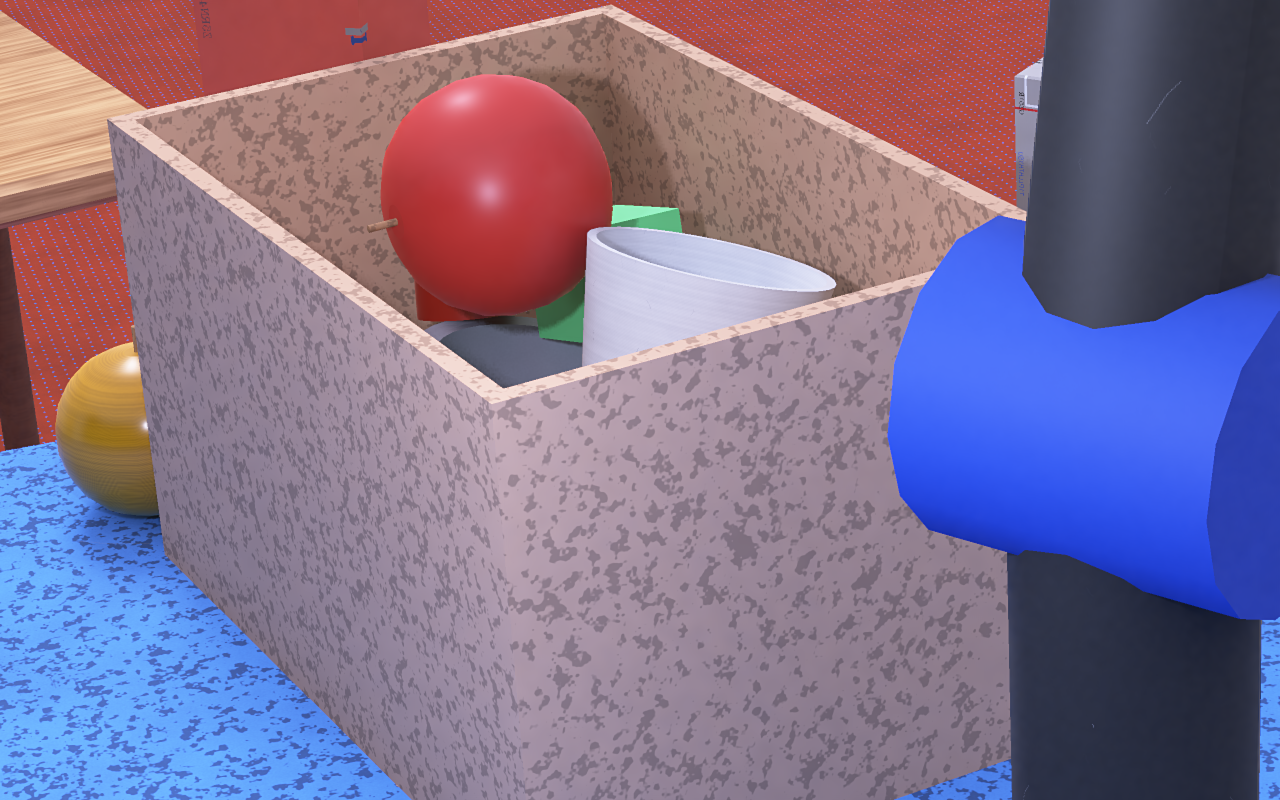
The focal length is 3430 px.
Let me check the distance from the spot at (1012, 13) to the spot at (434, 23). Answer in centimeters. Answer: Approximately 67.1 cm.
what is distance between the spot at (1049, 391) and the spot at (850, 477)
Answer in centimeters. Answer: Approximately 18.9 cm.
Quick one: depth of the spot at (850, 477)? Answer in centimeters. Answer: Approximately 102.0 cm.
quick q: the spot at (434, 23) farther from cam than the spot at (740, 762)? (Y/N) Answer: Y.
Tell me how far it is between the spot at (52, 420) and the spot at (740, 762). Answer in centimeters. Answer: Approximately 205.7 cm.
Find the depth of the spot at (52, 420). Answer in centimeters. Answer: Approximately 301.7 cm.
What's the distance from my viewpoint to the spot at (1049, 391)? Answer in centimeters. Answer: Approximately 83.7 cm.
